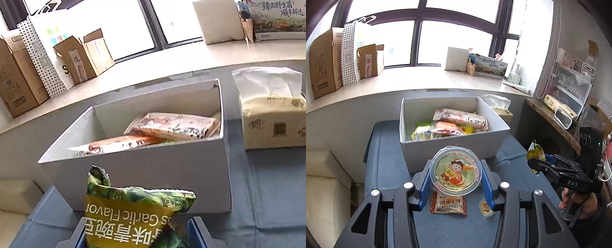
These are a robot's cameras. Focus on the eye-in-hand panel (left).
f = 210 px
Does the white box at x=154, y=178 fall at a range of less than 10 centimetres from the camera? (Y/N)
N
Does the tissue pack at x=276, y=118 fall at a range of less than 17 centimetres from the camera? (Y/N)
N
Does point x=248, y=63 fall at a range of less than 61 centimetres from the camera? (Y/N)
Y
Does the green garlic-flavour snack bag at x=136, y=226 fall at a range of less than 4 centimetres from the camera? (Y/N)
N
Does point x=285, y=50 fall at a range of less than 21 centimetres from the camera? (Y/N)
N
